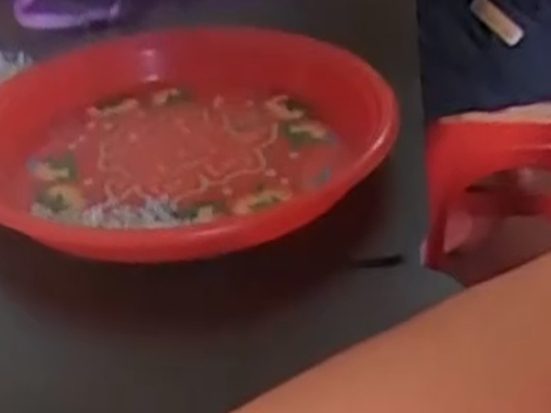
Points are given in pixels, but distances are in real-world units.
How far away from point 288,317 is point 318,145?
13.1 centimetres

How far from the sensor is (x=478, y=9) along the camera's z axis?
1.142 metres

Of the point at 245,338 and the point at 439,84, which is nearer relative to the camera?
the point at 245,338

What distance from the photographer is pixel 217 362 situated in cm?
45.0

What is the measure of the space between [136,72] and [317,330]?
0.801 feet

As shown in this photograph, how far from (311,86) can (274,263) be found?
150mm

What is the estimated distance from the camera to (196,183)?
0.528 meters

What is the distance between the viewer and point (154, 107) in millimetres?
609

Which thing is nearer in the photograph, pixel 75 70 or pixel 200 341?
pixel 200 341

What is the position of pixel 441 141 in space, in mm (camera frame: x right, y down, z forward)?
(201, -78, 1227)

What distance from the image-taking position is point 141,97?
623 mm

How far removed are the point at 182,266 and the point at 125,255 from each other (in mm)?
27

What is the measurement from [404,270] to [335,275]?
0.032 metres

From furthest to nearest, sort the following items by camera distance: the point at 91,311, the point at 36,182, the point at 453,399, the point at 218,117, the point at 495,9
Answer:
the point at 495,9, the point at 218,117, the point at 36,182, the point at 91,311, the point at 453,399

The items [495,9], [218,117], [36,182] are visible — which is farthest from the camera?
[495,9]

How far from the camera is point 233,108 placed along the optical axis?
0.599 meters

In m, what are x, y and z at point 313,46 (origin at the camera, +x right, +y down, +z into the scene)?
(0.022, -0.093, 0.585)

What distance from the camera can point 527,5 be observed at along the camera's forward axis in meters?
1.136

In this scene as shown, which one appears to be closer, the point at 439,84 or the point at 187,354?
the point at 187,354

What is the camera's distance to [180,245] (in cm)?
45.4

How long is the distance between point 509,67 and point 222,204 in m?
0.770

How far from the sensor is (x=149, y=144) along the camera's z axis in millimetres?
568

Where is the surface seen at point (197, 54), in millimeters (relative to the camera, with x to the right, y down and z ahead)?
(-48, -93, 610)
